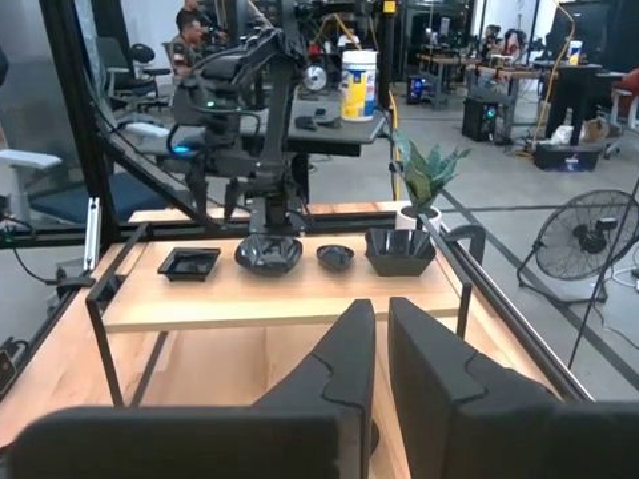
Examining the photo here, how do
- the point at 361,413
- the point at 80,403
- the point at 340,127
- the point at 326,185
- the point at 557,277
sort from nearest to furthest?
the point at 361,413 → the point at 80,403 → the point at 340,127 → the point at 557,277 → the point at 326,185

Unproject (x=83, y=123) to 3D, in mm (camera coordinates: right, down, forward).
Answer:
(-446, -221, 838)

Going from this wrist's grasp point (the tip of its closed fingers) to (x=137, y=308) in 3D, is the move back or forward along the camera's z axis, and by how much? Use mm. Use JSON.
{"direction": "forward", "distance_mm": 380}

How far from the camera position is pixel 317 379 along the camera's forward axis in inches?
2.54

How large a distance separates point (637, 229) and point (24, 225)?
8.290ft

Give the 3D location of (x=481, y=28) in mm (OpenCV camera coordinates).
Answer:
(1971, -2563, 5139)

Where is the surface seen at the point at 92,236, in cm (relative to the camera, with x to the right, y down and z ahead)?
(-44.9, -0.6, 87.7)

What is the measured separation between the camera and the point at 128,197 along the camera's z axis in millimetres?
1169

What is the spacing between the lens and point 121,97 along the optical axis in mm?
4729

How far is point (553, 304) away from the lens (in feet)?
7.114

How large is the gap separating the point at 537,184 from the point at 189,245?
386.5cm

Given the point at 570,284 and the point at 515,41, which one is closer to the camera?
the point at 570,284

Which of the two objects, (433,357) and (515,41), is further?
(515,41)

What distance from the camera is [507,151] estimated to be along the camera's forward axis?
4.803 m

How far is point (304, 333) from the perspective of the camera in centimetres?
68.5

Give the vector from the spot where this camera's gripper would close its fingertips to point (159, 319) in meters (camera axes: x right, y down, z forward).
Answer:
(-0.186, 0.067, 0.360)

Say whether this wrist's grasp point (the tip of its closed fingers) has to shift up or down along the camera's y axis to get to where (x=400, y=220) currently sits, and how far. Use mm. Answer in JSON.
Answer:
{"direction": "up", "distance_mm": 61}

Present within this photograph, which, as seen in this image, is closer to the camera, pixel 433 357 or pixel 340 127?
pixel 433 357

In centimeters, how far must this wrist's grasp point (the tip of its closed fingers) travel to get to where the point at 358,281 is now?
42.4

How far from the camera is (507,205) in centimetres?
334.2

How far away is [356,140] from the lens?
122.7 cm

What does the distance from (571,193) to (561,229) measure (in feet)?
5.804

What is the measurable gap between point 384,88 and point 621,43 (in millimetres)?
3700

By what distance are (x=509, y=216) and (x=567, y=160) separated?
4.761ft

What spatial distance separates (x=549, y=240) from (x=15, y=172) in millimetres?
2377

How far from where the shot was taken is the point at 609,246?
2082 mm

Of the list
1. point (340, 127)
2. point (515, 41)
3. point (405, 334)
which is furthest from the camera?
point (515, 41)
